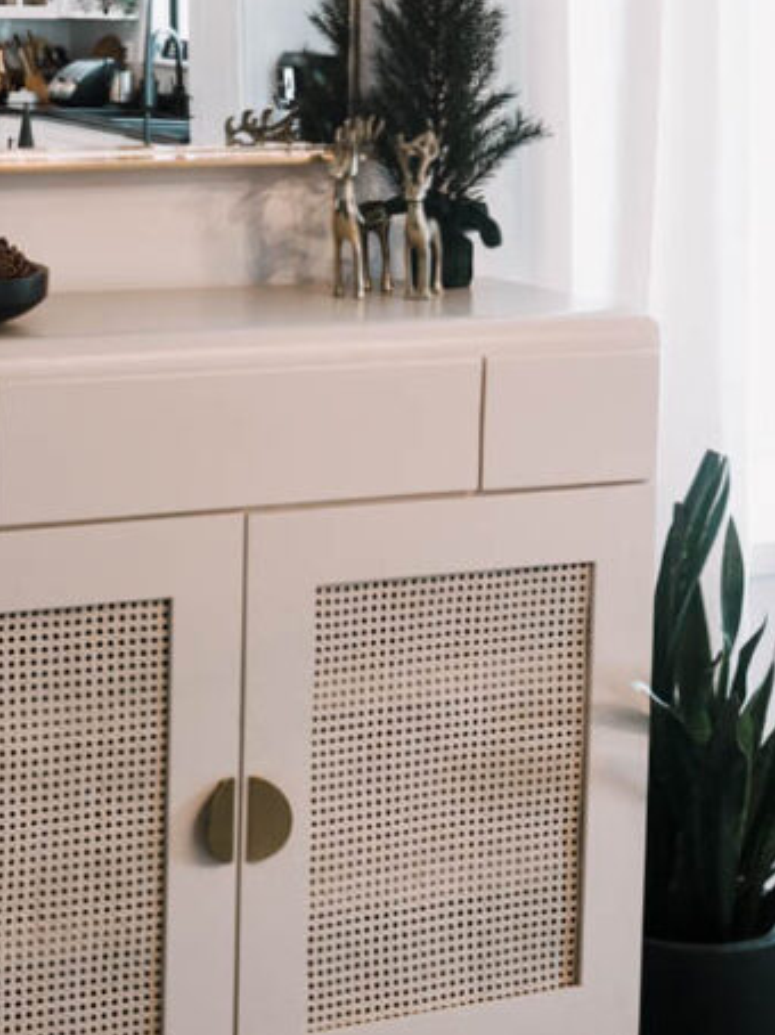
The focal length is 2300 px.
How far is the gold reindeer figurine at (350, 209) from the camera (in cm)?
287.5
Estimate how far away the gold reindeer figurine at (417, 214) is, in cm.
284.6
